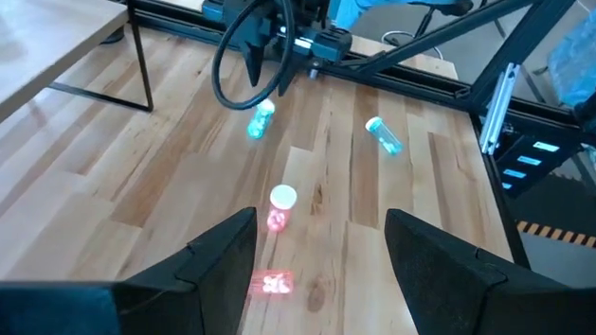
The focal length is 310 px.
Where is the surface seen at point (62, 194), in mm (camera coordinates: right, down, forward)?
(-261, 30, 337)

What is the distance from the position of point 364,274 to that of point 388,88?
1.213 ft

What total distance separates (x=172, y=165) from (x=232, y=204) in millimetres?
95

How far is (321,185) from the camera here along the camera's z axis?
41.1cm

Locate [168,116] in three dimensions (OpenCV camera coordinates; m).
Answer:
(-0.185, -0.072, 0.438)

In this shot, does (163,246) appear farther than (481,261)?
Yes

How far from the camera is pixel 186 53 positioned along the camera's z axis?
0.539 metres

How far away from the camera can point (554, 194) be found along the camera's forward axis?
5.364 feet

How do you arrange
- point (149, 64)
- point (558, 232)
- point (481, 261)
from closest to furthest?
point (481, 261), point (149, 64), point (558, 232)

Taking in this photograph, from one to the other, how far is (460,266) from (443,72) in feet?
2.247

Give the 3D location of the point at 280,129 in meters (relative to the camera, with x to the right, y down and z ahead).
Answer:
(-0.026, -0.058, 0.464)

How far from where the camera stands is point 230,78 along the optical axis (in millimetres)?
518

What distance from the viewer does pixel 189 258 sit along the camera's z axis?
0.068m

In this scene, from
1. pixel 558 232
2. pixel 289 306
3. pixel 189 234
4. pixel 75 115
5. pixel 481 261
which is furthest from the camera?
pixel 558 232

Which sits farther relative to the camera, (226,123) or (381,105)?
(381,105)

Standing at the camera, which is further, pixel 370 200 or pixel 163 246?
pixel 370 200

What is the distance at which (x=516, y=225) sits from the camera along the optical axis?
1.412 feet

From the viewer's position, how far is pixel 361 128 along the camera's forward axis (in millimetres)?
499

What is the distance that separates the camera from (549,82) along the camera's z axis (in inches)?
101.99

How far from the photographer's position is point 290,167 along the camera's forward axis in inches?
16.49

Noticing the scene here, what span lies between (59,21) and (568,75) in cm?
324.4

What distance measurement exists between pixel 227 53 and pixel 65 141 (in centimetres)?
30.0

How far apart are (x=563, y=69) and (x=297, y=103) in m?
3.038
